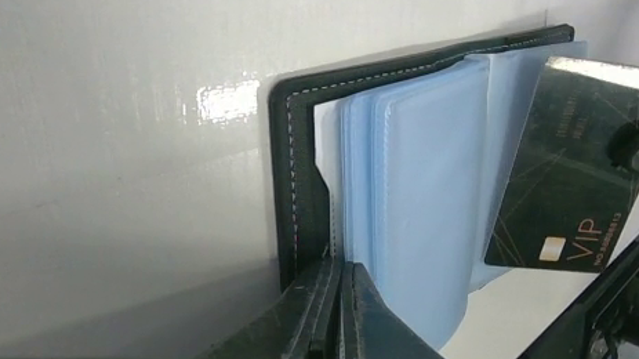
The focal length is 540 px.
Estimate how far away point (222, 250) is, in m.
0.13
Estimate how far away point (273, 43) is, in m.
0.12
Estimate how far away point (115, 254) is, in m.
0.11
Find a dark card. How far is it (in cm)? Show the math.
Location: (567, 202)
Edge pixels: (552, 268), (616, 65)
Size in pixels = sqrt((616 - 552)^2 + (268 - 65)^2) = 213 px
Physical size: about 8.4 cm
Depth = focal length * physical size / size in pixels = 540 * 8.4 / 213 = 21.3 cm
